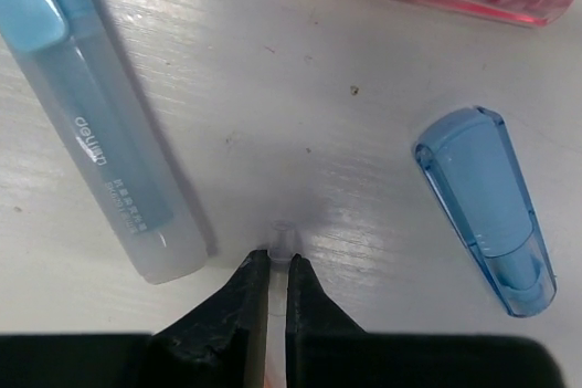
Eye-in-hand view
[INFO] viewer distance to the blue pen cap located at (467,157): 12.8 centimetres
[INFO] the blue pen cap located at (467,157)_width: 2.5 centimetres
